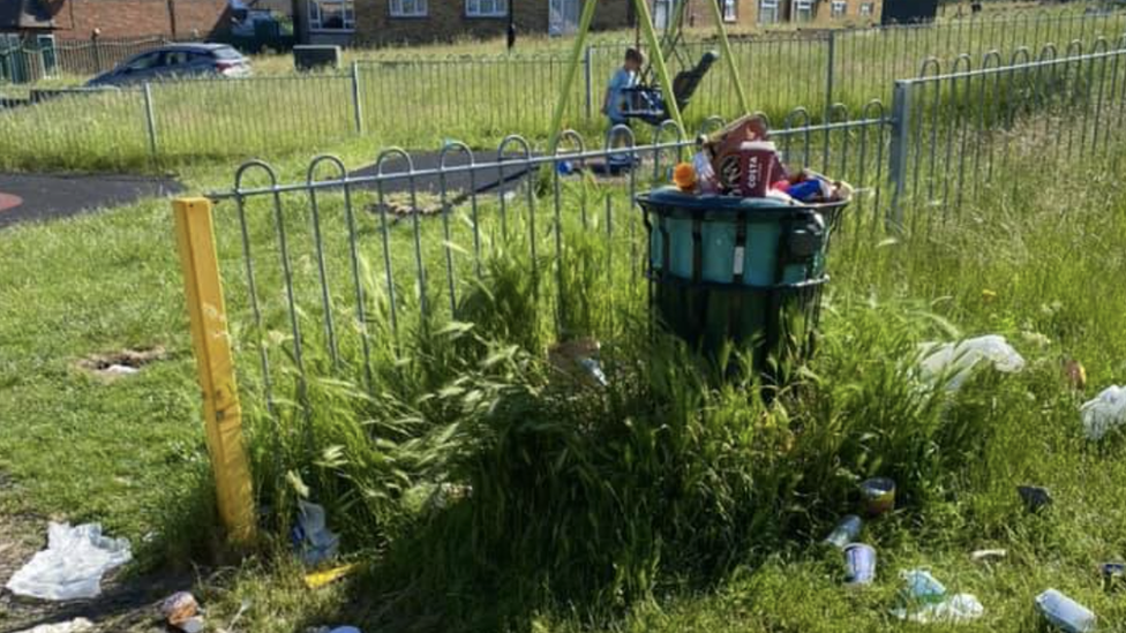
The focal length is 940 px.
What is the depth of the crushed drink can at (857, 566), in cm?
292.6
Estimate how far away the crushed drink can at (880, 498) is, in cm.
312.9
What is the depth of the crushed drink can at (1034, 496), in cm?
317.8
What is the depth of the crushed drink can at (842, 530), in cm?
306.2
